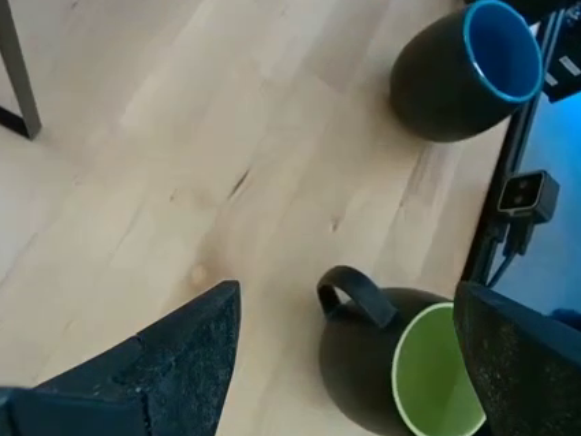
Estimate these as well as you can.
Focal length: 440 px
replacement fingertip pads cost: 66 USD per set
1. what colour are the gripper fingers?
black
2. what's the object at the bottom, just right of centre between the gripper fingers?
a mug
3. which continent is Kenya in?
Kenya is in Africa.
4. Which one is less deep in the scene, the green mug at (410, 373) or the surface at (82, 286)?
the surface at (82, 286)
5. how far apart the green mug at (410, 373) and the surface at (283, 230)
152 millimeters
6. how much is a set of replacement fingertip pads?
66 USD
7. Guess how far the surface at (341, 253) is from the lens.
380 millimeters
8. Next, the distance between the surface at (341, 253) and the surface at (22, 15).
291 millimeters
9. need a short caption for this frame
Two dark mugs lying on a light wooden table, seen from above a gripper.
